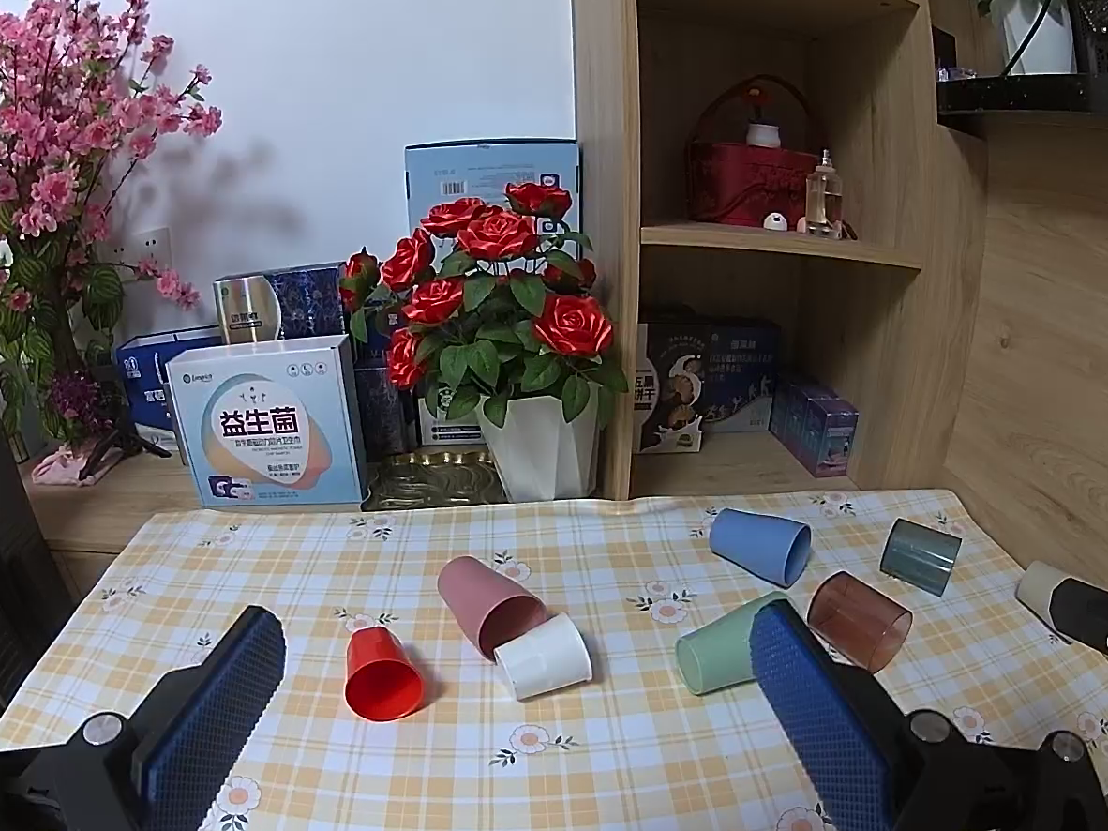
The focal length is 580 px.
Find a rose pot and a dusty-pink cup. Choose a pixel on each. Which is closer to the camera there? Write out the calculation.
Rose pot: at (546, 459), depth ~ 71.4 cm
Dusty-pink cup: at (494, 607), depth ~ 47.3 cm
Depths: 47.3 < 71.4
Closer: dusty-pink cup
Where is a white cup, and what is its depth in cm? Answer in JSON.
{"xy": [551, 658], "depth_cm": 44.2}
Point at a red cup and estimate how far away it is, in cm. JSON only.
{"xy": [384, 687], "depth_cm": 45.8}
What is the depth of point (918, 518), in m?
0.669
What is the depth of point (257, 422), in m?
0.760
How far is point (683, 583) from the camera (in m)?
0.596
